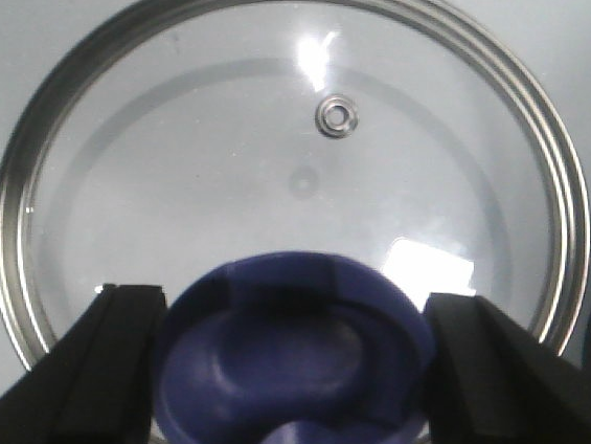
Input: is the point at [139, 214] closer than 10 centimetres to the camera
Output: No
